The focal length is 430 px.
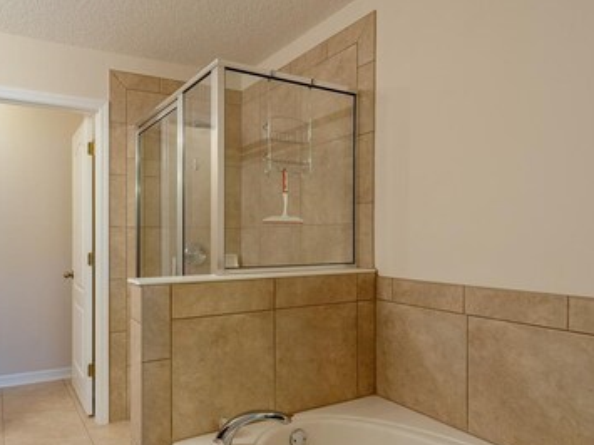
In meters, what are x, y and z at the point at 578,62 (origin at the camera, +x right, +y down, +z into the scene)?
(0.80, -0.46, 1.49)

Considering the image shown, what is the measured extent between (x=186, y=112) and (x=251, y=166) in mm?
435

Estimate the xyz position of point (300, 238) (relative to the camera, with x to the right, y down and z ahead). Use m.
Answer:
(0.00, 0.08, 2.10)

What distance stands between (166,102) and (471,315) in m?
1.77

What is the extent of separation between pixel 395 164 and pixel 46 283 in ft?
9.40

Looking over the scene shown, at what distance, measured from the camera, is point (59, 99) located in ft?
7.92

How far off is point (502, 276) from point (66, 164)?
3.22 meters

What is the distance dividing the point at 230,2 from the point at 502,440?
86.8 inches

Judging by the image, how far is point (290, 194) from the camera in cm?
221

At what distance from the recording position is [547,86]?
155cm

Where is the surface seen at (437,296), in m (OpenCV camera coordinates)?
(0.53, 0.30, 1.80)

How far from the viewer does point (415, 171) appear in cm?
192

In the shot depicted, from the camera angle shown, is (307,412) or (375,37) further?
(375,37)

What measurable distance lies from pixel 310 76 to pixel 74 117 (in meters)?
2.08

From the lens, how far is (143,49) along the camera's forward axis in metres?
2.62

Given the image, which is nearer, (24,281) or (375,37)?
(375,37)

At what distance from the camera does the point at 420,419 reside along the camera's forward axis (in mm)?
1758

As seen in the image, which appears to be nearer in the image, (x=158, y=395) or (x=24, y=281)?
(x=158, y=395)

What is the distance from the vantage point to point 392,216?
2012mm

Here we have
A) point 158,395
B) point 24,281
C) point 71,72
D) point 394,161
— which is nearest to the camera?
point 158,395

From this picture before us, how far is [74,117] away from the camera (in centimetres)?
339

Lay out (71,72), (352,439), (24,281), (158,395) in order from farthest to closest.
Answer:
(24,281), (71,72), (352,439), (158,395)

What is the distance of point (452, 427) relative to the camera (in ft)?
5.57
